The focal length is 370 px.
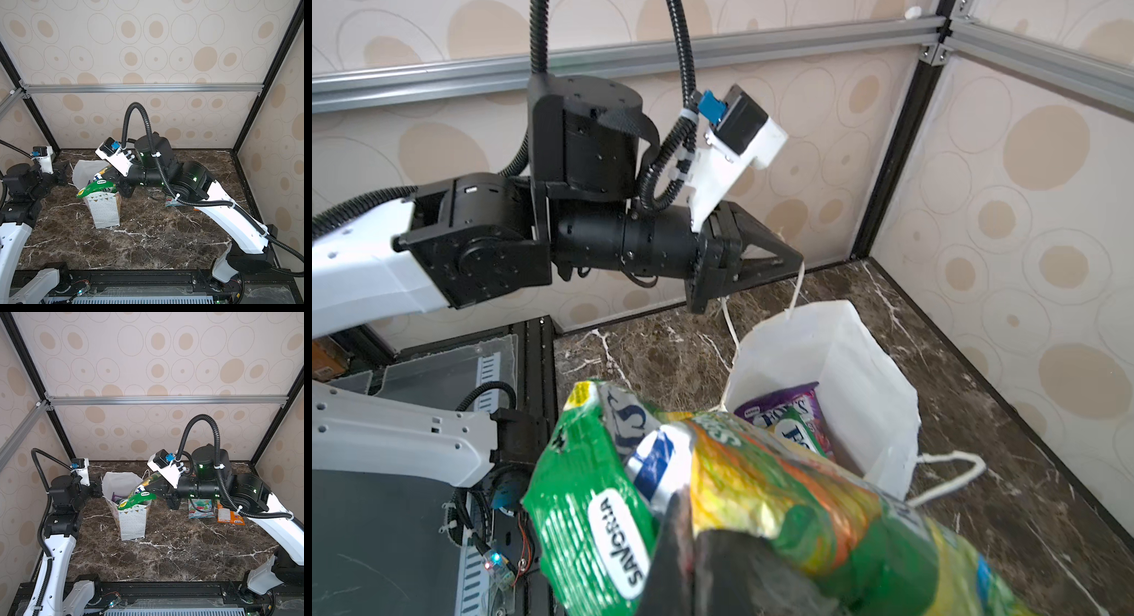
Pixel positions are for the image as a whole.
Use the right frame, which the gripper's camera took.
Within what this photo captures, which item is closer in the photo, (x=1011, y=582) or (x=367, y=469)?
(x=367, y=469)

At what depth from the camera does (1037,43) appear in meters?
0.505

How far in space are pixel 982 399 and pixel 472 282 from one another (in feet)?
2.469

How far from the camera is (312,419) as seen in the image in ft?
0.897

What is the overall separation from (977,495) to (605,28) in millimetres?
776

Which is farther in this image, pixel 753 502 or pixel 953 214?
pixel 953 214

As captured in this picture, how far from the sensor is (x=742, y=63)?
0.538 metres

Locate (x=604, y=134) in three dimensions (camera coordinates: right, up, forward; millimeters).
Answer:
(-73, 99, 216)

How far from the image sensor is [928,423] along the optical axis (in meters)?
0.623

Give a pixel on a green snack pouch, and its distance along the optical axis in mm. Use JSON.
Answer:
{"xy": [738, 485], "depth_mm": 87}

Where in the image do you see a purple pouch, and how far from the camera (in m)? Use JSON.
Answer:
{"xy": [784, 406], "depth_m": 0.494}

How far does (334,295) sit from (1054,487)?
32.82 inches

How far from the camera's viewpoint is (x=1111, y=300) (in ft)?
1.705

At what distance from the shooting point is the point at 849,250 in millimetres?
935

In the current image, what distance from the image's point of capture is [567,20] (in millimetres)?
424

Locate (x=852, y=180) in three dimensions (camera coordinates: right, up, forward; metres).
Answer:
(0.267, 0.249, 0.783)

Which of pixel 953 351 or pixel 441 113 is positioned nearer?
pixel 441 113

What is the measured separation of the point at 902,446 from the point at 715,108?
0.988 feet

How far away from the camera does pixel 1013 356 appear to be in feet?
2.155
